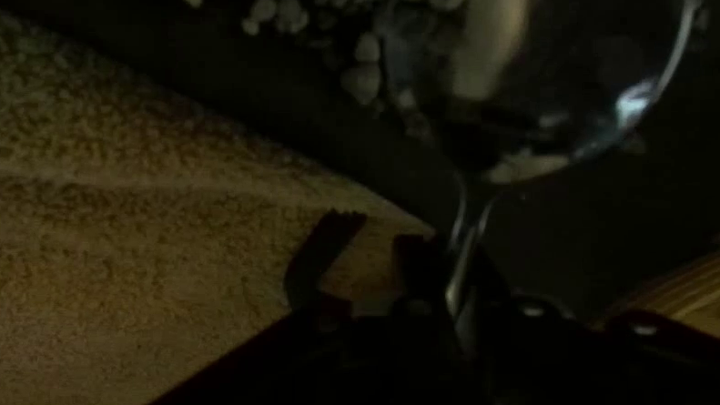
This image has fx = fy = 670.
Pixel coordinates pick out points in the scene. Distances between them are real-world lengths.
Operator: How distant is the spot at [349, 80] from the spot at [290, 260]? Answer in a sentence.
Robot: The distance is about 81 mm.
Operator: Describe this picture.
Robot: A dim close-up shows a shiny spoon above a dark area with small pale lumps, beside a mottled brown surface, with black gripper parts at the bottom.
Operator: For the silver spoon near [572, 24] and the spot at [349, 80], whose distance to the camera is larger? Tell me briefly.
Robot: The spot at [349, 80], by depth.
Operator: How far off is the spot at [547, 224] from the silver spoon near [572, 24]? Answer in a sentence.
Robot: They're about 76 mm apart.
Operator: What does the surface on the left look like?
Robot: brown and mottled
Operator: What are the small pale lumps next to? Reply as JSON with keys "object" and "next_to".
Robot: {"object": "small pale lumps", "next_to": "spoon"}
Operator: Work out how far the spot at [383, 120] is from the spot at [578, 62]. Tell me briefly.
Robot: About 50 mm apart.
